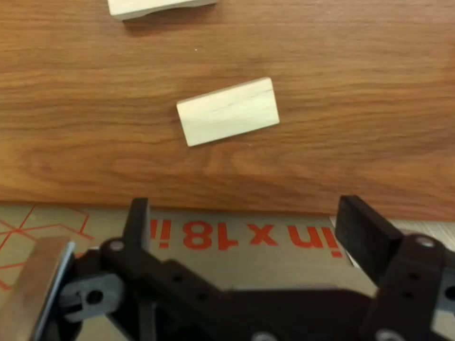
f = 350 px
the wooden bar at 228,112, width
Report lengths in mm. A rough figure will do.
about 31 millimetres
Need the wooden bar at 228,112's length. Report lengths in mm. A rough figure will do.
about 63 millimetres
